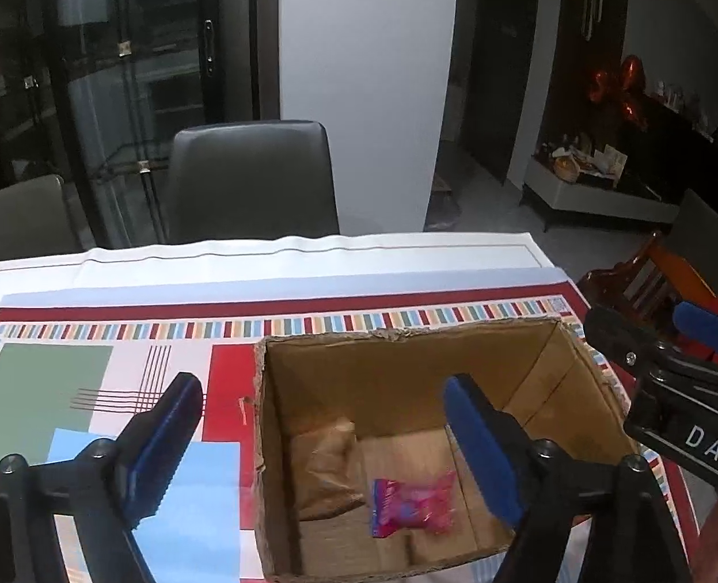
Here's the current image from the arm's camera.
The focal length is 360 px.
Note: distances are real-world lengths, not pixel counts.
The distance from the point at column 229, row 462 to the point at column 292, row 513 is 8.4 cm.
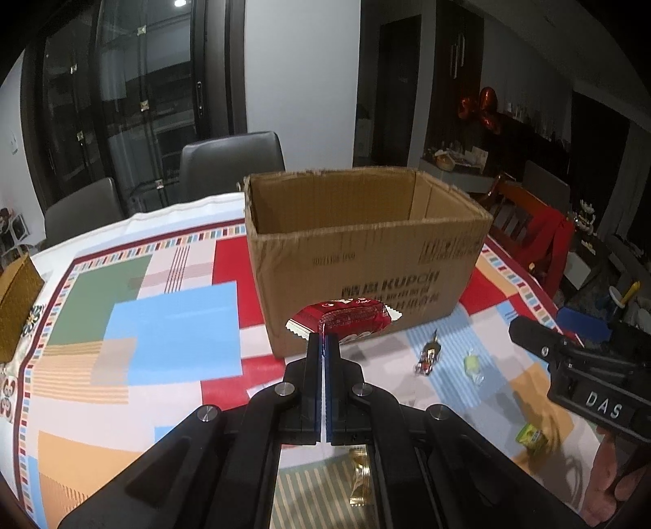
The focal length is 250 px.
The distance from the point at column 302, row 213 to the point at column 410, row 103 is 280.8 cm.
